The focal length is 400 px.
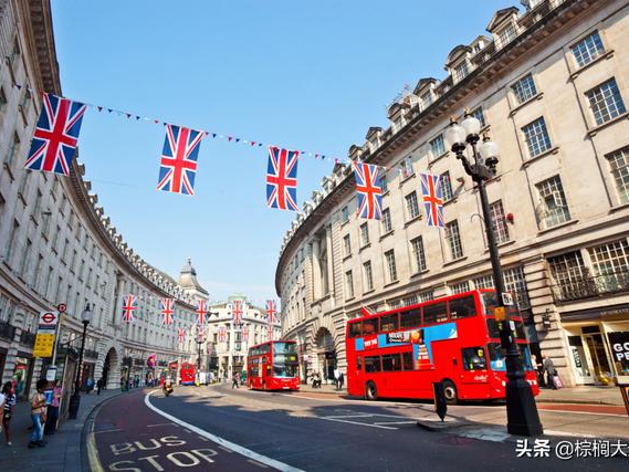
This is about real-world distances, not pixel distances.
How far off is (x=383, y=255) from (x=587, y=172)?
15551 millimetres

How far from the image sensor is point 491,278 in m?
22.9

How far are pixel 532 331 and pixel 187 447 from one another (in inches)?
712

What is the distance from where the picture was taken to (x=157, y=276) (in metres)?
75.3

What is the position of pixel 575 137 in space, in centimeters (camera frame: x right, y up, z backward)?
(1279, 483, -2000)

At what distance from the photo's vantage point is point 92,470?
7.23 meters

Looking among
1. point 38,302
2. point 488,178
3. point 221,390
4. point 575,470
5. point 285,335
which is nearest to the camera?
point 575,470

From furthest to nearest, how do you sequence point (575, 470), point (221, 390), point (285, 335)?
1. point (285, 335)
2. point (221, 390)
3. point (575, 470)

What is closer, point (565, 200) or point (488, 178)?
point (488, 178)

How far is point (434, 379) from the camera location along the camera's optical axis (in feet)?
57.3

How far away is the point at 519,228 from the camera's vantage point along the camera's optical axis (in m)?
22.0

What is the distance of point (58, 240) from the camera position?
1248 inches

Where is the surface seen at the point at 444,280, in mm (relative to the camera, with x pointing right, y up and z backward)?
(8278, -2807, -25725)

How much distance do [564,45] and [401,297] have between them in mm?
17913

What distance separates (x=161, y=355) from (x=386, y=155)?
2378 inches

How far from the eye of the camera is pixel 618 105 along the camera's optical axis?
18.8 metres

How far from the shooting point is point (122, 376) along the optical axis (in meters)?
57.8

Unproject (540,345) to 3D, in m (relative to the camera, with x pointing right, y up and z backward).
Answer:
(11.15, -5.42, -20.14)

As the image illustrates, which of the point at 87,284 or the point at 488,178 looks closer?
the point at 488,178

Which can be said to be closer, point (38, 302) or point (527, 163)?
point (527, 163)

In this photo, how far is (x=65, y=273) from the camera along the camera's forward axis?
34.1 m

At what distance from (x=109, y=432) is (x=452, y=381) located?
42.4ft

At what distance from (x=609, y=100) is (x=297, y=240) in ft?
120
